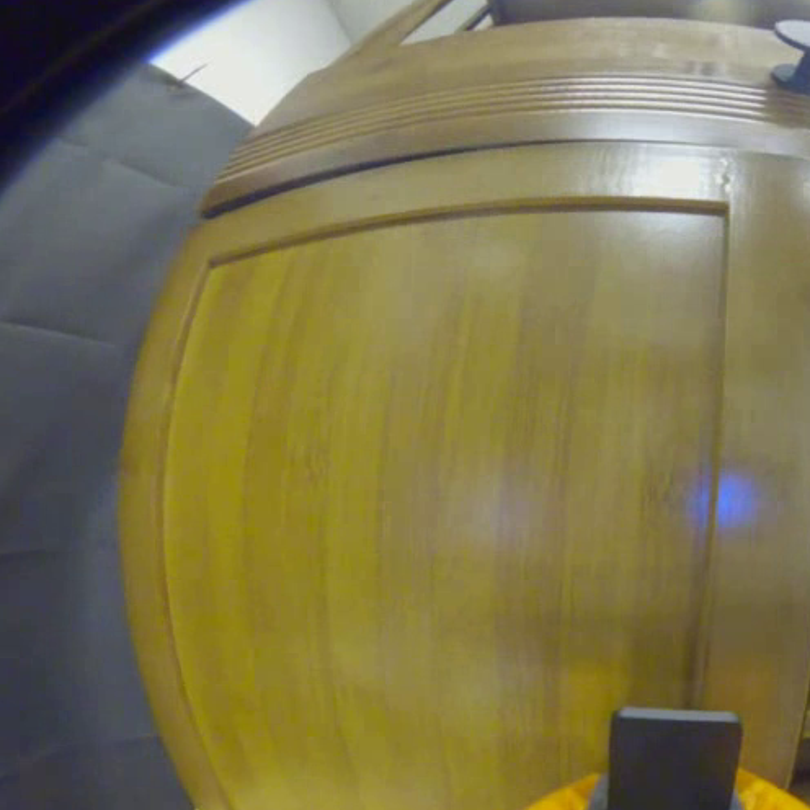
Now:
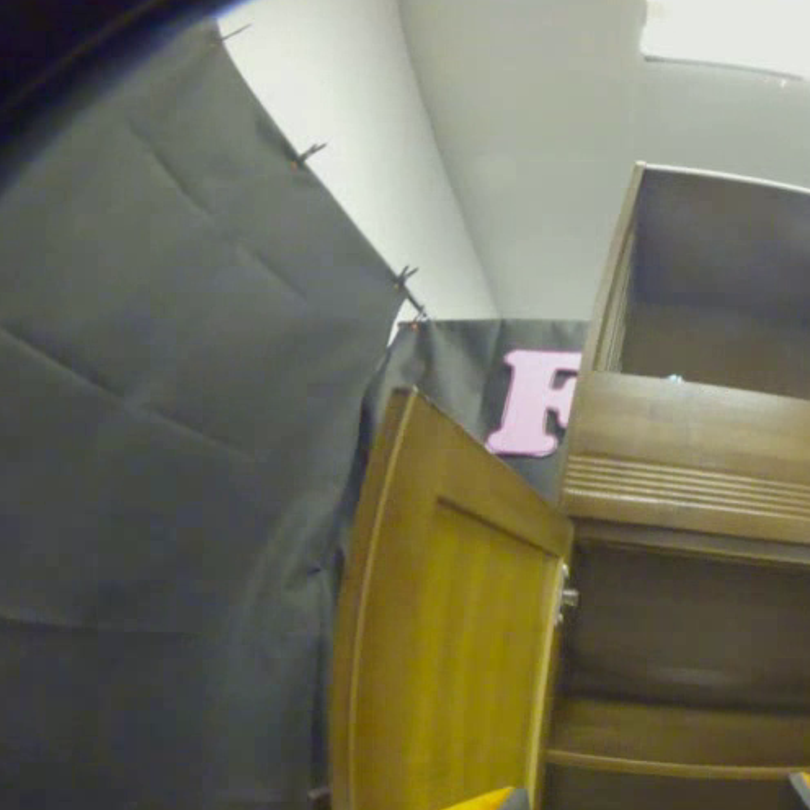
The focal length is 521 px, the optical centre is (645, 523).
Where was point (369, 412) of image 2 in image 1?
hidden
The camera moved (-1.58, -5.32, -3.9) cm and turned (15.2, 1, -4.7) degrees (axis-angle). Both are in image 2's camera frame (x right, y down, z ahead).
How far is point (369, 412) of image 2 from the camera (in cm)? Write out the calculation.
In image 1: hidden, so can't triangulate
Depth: about 25.9 cm
